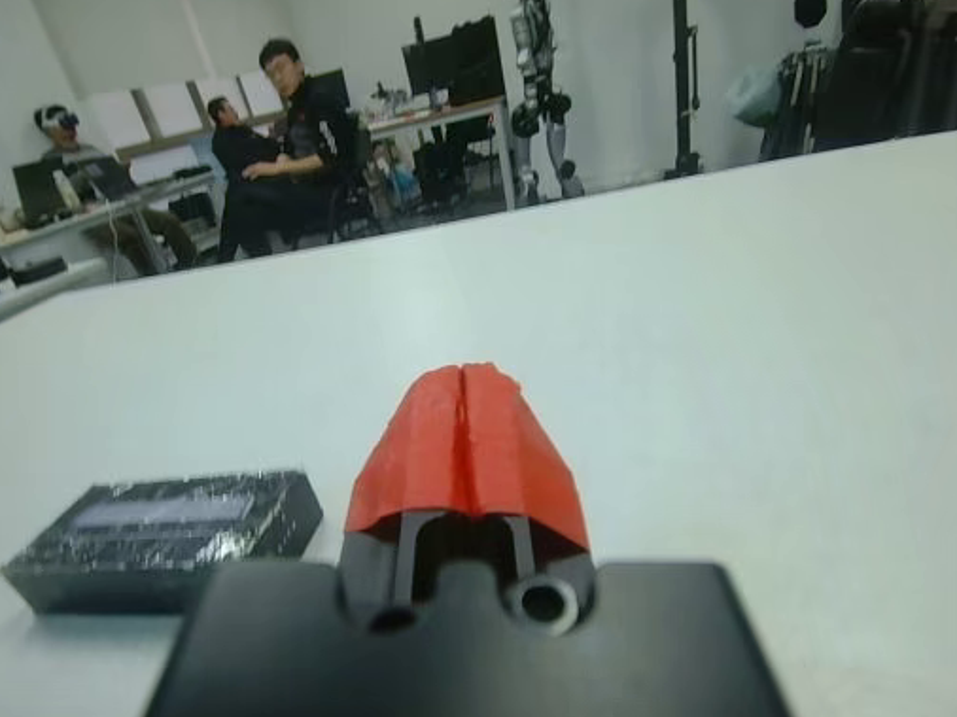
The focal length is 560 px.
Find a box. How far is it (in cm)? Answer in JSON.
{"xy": [135, 547], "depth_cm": 21.2}
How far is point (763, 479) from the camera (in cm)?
20.2
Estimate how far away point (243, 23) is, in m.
3.587
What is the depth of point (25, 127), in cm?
270.9
